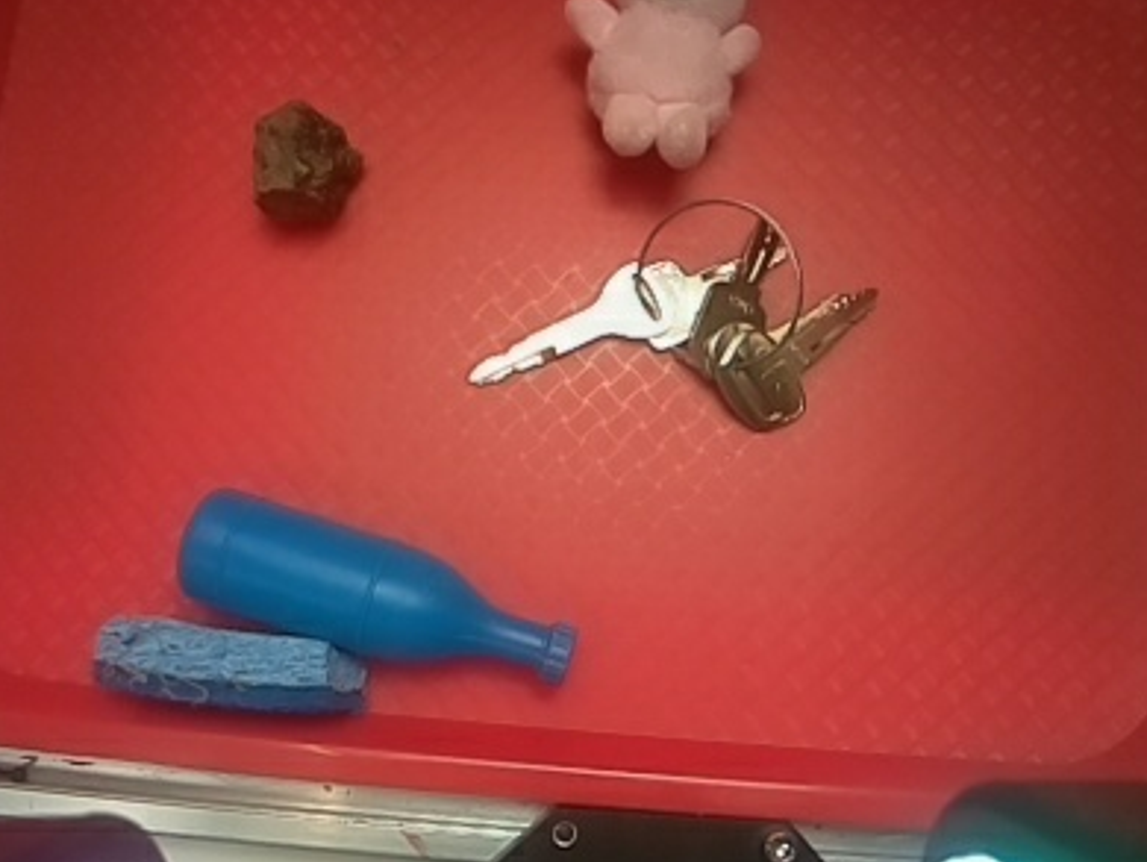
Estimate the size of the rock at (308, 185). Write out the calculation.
Real span: about 3.8 cm
Edge pixels: (308, 104), (308, 230)
Span in pixels = 230 - 104 = 126 px
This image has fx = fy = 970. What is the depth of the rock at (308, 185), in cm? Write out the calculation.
Distance = focal length * real span / span in pixels = 970 * 3.8 / 126 = 29.3 cm
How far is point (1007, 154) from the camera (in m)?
0.300
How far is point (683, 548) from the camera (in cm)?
29.3
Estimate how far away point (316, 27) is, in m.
0.313
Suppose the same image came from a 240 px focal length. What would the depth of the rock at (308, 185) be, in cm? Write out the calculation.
Distance = focal length * real span / span in pixels = 240 * 3.8 / 126 = 7.2 cm
